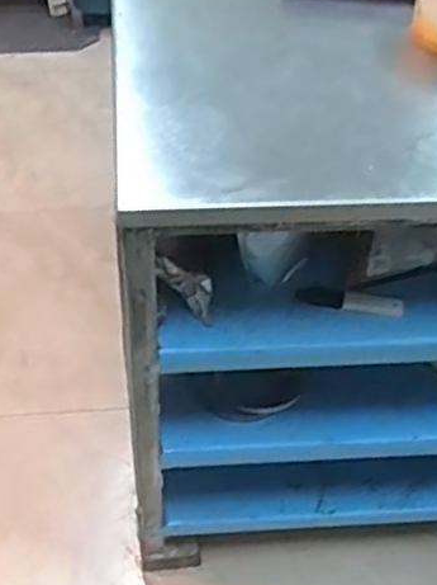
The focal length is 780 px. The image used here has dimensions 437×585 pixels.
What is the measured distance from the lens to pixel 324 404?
3.656 feet

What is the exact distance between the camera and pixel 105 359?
169.4 cm

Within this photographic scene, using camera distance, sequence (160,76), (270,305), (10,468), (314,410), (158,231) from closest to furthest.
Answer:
(158,231), (160,76), (270,305), (314,410), (10,468)

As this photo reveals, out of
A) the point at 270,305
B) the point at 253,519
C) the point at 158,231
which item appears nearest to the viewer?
the point at 158,231

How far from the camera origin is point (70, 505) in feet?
4.774

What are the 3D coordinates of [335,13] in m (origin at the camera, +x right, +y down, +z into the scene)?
(0.141, -0.335, 0.998)

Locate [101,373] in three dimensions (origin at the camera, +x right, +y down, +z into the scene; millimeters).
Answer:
(-253, 177, 1667)

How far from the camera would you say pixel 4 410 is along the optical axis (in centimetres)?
160.5

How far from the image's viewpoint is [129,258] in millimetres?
768

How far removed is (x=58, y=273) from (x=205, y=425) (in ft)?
2.941

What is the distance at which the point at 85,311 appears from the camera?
1.808 meters

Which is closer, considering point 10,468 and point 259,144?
point 259,144

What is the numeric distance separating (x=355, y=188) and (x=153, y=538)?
0.782 meters

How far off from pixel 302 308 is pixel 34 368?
2.936 ft

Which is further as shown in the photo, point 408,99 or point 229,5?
point 229,5

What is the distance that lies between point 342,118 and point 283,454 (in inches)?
19.96

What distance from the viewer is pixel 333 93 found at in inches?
33.98

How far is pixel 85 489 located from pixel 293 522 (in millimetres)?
427

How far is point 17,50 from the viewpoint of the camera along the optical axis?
2512 mm

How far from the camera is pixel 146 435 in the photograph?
1.028 meters

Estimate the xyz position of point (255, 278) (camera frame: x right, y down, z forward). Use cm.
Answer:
(4.5, -1.6, 96.9)

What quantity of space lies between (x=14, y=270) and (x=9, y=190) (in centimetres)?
29.1

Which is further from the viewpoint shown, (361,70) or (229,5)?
(229,5)
